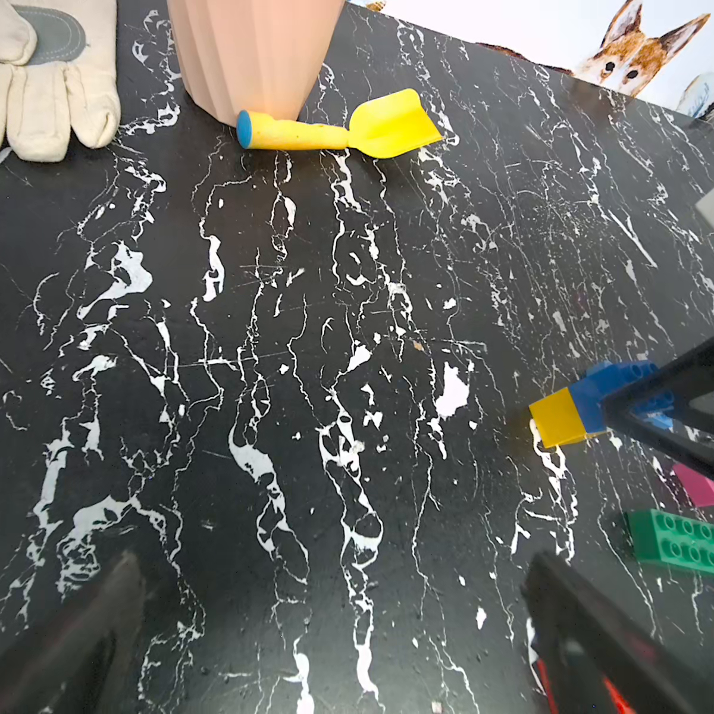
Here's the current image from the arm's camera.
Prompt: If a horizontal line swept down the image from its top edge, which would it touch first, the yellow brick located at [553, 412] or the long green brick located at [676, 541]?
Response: The yellow brick

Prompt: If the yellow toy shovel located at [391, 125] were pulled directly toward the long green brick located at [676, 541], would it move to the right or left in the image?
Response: Right

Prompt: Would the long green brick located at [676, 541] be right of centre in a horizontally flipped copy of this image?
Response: No

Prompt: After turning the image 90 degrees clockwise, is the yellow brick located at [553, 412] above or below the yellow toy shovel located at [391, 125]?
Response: Below

